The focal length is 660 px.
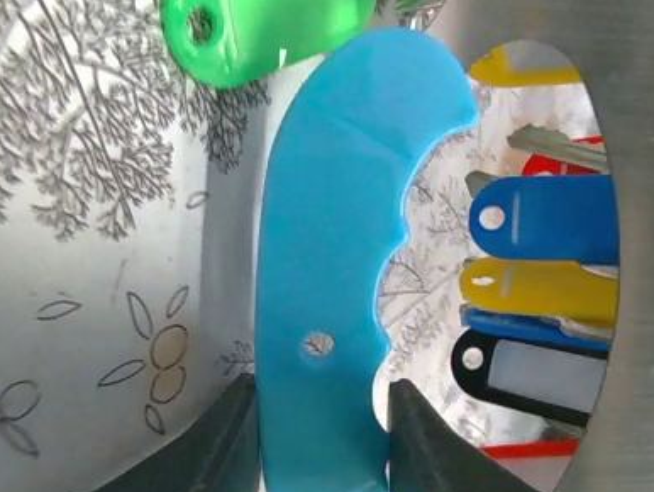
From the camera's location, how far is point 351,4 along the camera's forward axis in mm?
129

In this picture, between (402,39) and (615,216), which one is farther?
(615,216)

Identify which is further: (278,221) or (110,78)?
(278,221)

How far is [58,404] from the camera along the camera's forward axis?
10.6cm

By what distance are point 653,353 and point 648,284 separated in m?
0.02

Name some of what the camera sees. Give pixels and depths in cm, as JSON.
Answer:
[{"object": "green tag", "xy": [271, 14], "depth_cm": 11.7}, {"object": "light-blue strap", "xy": [326, 229], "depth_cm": 12.9}]

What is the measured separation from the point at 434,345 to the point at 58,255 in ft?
0.57

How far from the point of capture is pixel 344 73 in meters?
0.12

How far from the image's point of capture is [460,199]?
9.21 inches

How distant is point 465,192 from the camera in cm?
23.7

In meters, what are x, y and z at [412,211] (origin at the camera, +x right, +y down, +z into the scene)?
(0.026, -0.010, 0.202)

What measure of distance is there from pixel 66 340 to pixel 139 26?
0.05 metres

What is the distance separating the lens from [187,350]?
0.13m

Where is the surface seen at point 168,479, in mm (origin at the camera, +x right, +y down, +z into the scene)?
(-21, 31, 86)

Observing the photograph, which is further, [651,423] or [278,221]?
[651,423]

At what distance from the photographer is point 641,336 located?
147 mm

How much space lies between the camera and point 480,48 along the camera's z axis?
0.441ft

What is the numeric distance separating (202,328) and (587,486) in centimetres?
9.6
